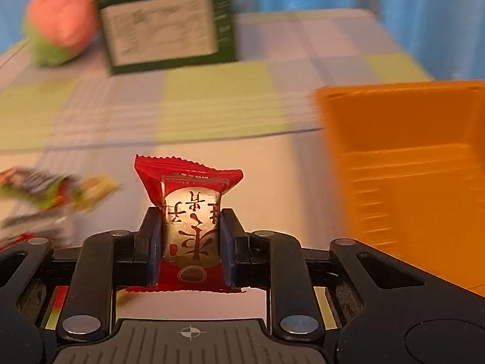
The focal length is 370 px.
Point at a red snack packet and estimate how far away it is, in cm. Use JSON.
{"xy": [186, 189], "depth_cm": 13.2}
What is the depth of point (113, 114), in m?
0.472
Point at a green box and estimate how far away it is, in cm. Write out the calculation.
Location: (172, 21)
Edges: (99, 21), (232, 7)
Size in pixels = √((232 - 99)² + (21 - 7)²) = 134 px
Actual size ≈ 19.1 cm
Distance = focal length × actual size / size in pixels = 370 × 19.1 / 134 = 52.7 cm
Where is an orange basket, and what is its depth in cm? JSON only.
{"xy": [445, 180], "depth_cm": 29.6}
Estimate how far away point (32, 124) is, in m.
0.484
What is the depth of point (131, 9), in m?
0.504
